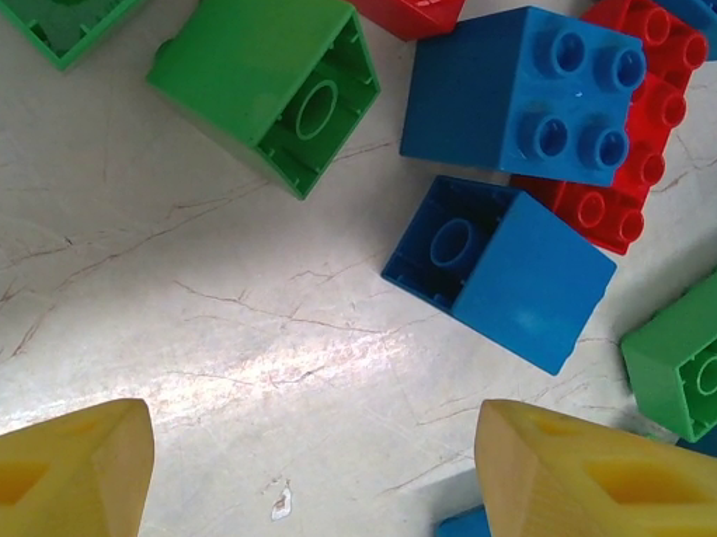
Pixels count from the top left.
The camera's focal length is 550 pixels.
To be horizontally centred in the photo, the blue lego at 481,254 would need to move left.
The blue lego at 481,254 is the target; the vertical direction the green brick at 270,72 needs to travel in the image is down.
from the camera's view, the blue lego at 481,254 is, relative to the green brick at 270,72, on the right.
